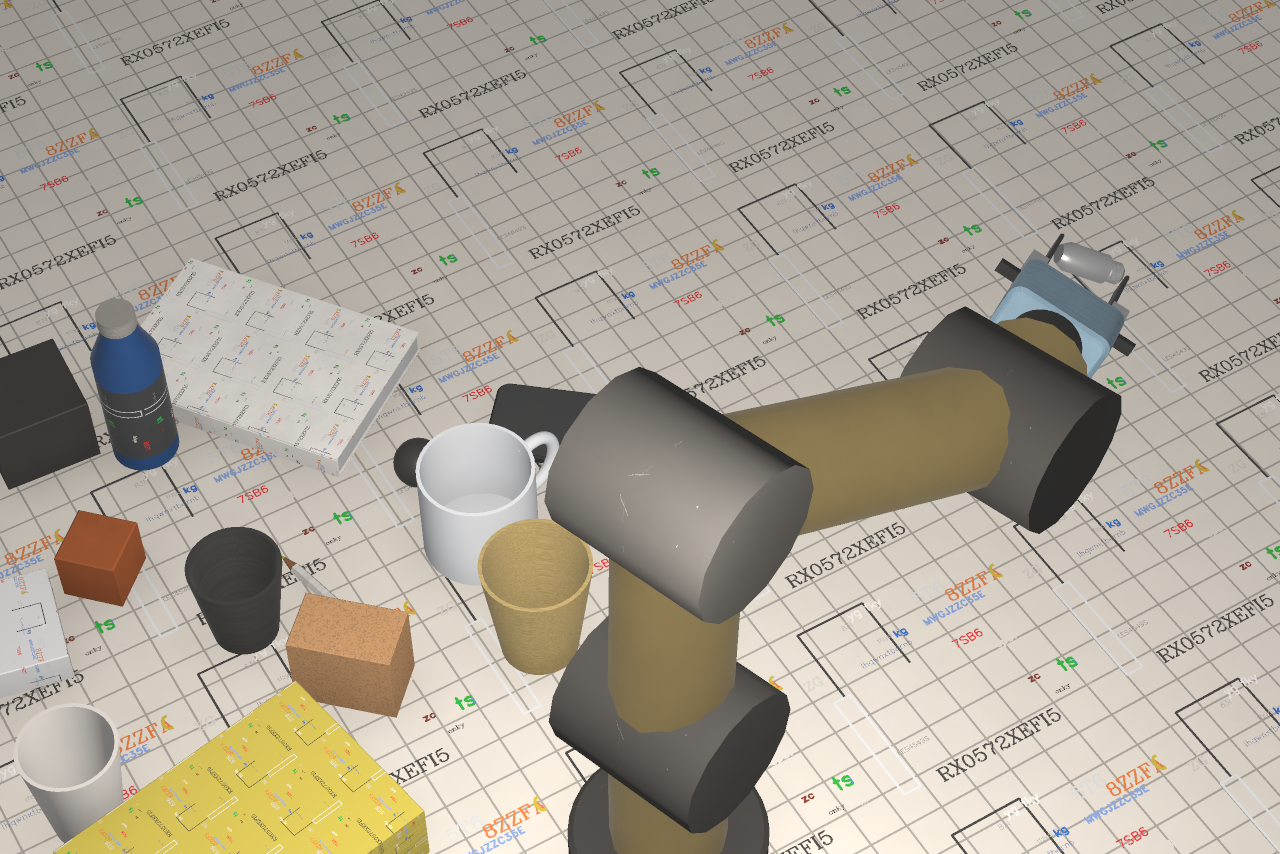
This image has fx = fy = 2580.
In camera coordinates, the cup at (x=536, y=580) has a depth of 1.96 metres.
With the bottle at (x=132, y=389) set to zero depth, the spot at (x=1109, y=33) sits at 0.40 metres.
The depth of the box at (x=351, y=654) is 1.87 metres.
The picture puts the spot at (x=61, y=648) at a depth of 1.93 metres.
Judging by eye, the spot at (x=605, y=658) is 1.68 metres from the camera.
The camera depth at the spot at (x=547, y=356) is 2.15 metres.
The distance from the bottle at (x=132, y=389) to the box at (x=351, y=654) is 0.29 metres.
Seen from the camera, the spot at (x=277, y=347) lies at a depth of 2.13 metres.
